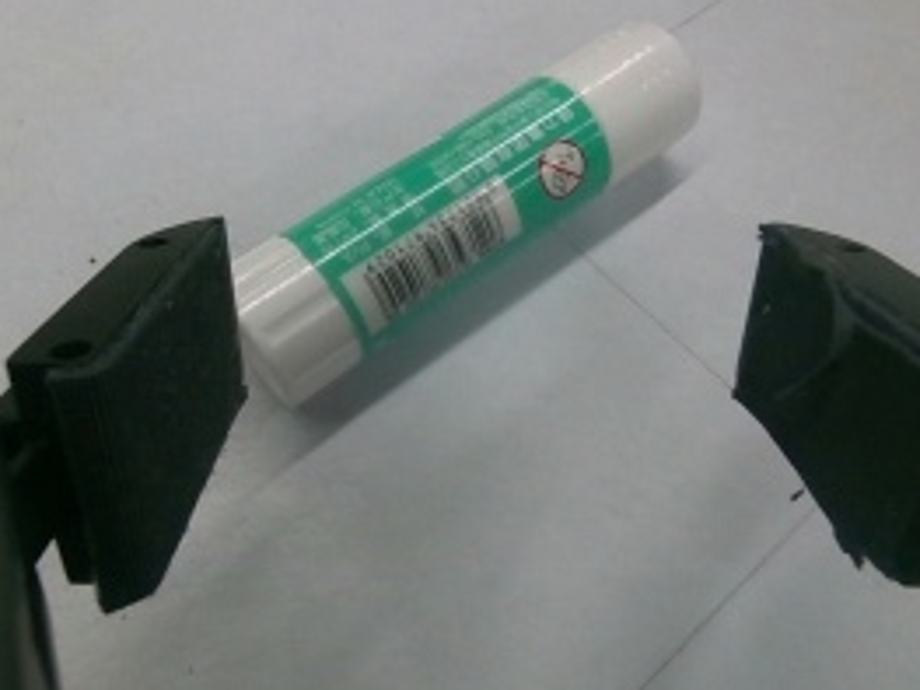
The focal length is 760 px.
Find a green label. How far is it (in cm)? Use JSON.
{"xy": [400, 239], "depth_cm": 12.2}
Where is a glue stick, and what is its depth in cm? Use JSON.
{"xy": [344, 278], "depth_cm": 11.9}
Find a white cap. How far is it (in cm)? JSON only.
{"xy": [634, 75], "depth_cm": 14.0}
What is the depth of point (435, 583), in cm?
12.1
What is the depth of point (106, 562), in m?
0.08
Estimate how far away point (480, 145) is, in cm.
13.0
